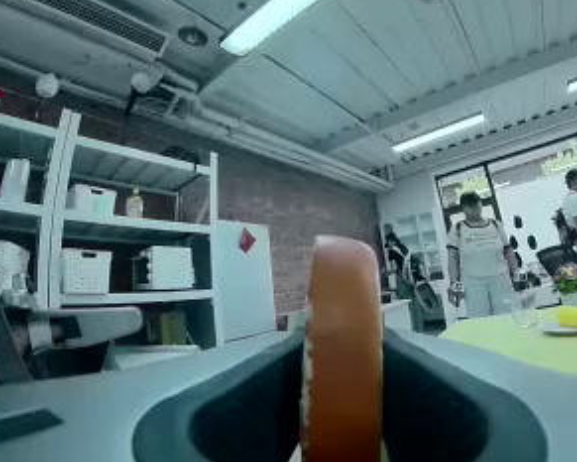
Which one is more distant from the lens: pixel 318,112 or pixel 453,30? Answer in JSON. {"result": "pixel 318,112"}
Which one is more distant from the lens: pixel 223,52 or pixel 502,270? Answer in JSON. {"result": "pixel 223,52"}
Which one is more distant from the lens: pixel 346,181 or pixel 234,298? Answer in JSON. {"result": "pixel 346,181"}
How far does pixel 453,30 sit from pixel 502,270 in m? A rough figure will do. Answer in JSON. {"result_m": 2.1}
